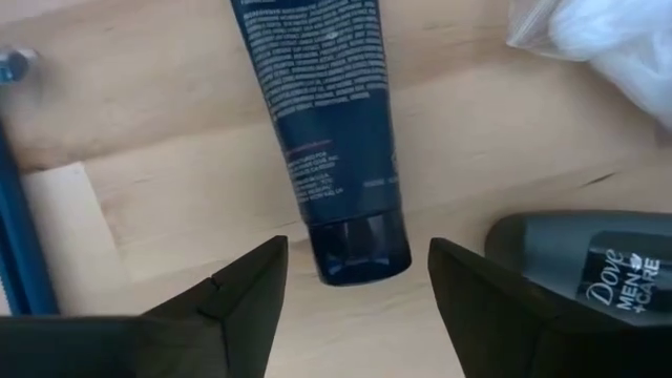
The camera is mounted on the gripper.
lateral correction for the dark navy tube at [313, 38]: left
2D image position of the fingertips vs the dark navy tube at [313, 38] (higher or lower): lower
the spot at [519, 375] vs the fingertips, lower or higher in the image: lower
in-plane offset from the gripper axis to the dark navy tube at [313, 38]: left 1.6 cm and up 6.2 cm
